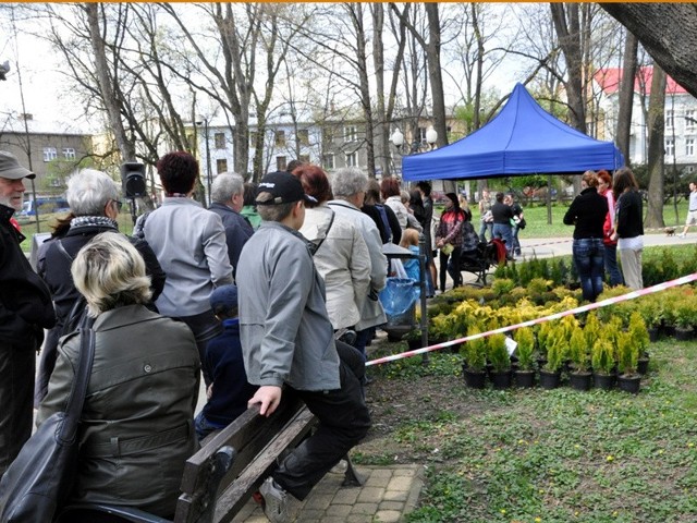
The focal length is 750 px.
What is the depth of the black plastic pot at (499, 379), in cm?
604.3
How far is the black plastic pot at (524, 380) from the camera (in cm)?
603.1
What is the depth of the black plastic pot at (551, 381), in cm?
597.3
